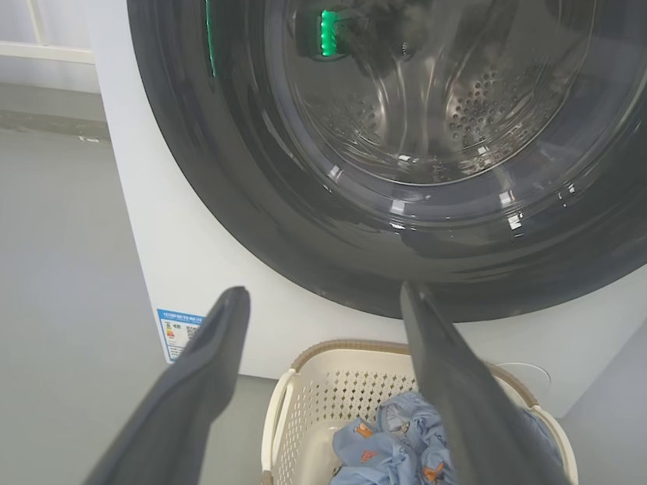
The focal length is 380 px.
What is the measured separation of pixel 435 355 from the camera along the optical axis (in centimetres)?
7.8

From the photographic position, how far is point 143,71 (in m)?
0.310

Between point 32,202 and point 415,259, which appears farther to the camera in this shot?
point 32,202

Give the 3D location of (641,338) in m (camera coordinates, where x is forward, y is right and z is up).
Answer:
(0.712, 0.624, -0.188)

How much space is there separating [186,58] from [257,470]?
459 millimetres

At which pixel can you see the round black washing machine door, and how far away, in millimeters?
(189,150), 340 millimeters

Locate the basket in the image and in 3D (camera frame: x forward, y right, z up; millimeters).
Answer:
[313, 398], at (495, -12, -203)

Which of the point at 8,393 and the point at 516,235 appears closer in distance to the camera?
the point at 516,235

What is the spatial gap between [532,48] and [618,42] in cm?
6.1

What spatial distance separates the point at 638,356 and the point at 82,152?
1.496 metres

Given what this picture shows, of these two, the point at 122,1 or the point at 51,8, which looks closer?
the point at 122,1

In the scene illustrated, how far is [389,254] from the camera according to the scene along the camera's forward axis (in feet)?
1.240

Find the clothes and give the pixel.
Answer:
(384,461)

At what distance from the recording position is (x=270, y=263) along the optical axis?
391mm

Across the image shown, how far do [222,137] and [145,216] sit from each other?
146mm

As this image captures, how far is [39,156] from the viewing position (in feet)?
3.754

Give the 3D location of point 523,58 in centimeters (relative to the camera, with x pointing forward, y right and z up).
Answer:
(32.3, 17.1, 15.8)

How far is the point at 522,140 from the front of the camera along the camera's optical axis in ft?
1.185

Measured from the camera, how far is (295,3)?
30.5 cm

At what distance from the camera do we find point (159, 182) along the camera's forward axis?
39.2 cm
